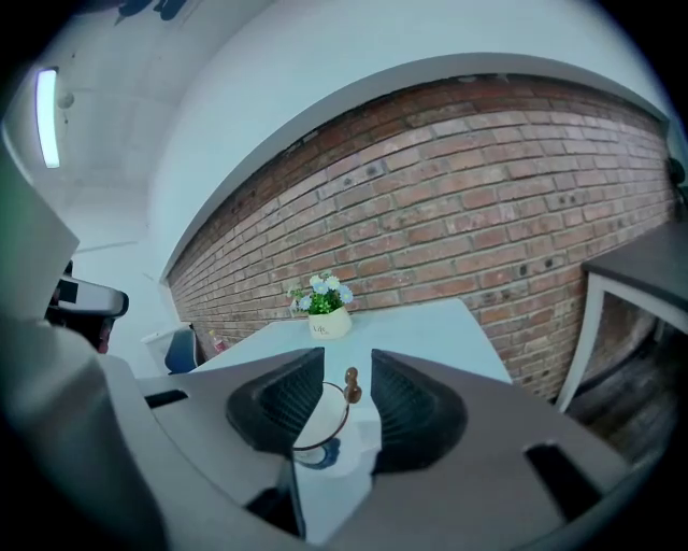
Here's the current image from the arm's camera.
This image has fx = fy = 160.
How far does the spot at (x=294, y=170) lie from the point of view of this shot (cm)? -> 55.2 cm
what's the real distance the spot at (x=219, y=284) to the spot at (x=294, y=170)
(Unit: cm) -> 87.8 cm
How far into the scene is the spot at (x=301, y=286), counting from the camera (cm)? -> 64.0 cm
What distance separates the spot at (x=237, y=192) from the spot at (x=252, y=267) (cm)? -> 40.6 cm
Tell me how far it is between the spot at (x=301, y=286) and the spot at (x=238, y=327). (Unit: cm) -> 67.6 cm
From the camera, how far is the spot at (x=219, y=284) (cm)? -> 92.5 cm
